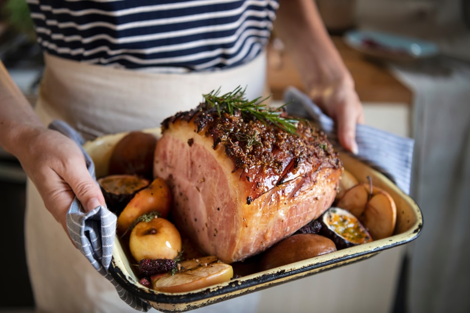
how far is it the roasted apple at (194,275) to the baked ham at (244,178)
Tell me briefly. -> Around 9.9 cm, point to point.
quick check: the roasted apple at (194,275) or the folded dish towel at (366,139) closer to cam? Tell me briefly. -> The roasted apple, I think.
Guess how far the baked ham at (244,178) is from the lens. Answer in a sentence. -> I'd say 60.3 cm.
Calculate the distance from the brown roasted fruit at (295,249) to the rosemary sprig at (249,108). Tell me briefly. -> Roughly 15.0 cm.
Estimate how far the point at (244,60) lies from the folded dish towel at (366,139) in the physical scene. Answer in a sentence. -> The distance is about 19.7 cm.
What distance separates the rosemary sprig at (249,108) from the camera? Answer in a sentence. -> Its depth is about 66.9 cm.
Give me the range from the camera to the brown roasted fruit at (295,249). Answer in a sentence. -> The camera is 62.0 cm from the brown roasted fruit at (295,249).
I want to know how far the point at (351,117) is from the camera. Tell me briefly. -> About 78.6 cm.
